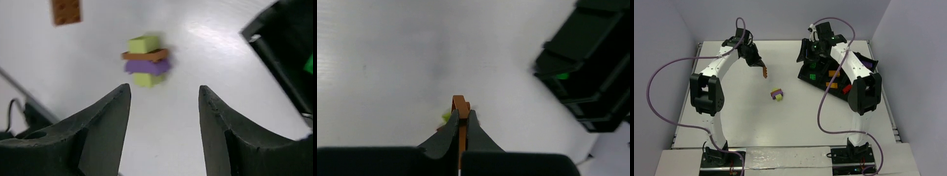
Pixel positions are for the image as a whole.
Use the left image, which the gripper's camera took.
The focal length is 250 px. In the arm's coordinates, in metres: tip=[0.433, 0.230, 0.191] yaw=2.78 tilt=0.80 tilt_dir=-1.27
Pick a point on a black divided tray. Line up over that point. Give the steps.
Black divided tray: at (282, 28)
Spot straight below the gripper: (248, 40)
Gap right in the image: about 0.034 m
Gap up in the image: about 0.017 m
Image right, in the arm's axes = (cos(yaw), sin(yaw)) = (cos(2.78), sin(2.78)) = (-0.935, 0.354)
Image up, in the arm's axes = (-sin(yaw), cos(yaw)) = (-0.354, -0.935)
Move = gap right * image right + gap up * image up = 0.034 * (-0.935, 0.354) + 0.017 * (-0.354, -0.935) = (-0.038, -0.004) m
New position = tip + move = (0.433, 0.230) + (-0.038, -0.004) = (0.395, 0.226) m
Length of the move = sqrt((-0.038)^2 + (-0.004)^2) = 0.038 m
Lined up to begin with (within 0.02 m)? 0.038 >= 0.02, so no
